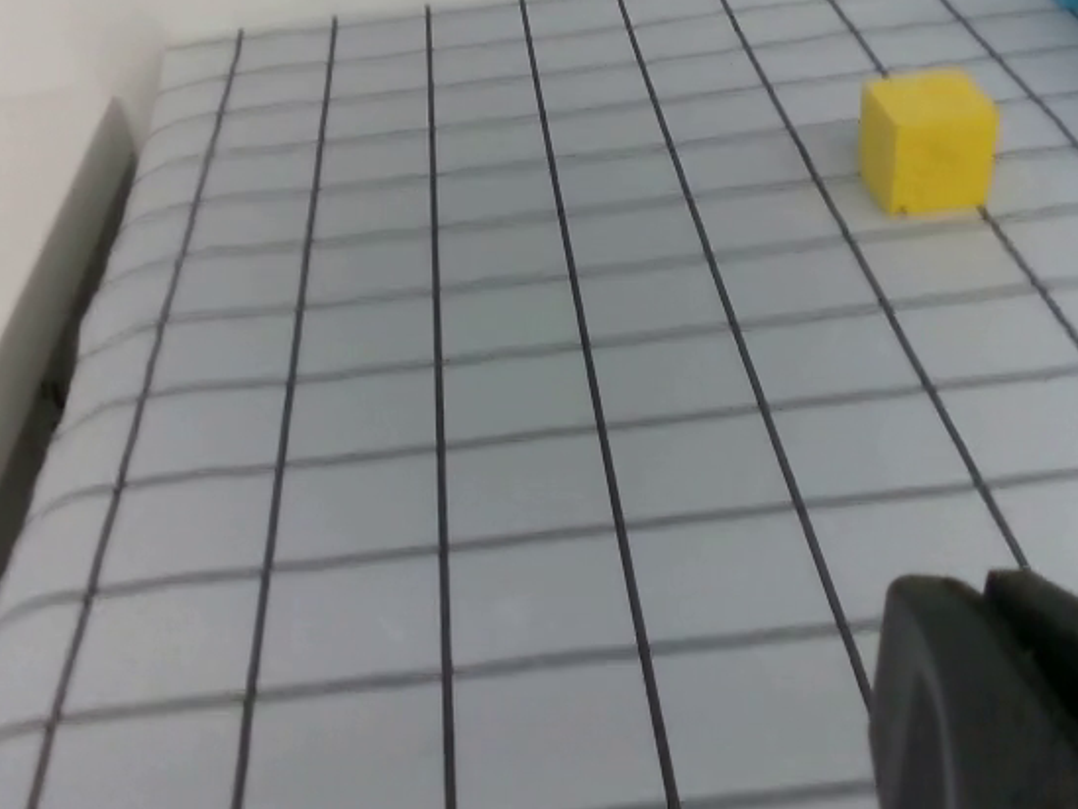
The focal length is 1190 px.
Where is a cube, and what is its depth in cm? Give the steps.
Position in the image: (925, 142)
Opposite edges: (928, 69), (928, 213)
Size in pixels = 213 - 69 = 144 px
Real size ~ 5.4 cm
Depth = focal length * real size / size in pixels = 1190 * 5.4 / 144 = 44.6 cm
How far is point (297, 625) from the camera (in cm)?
32.6
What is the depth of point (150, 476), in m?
0.380
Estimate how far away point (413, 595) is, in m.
0.330
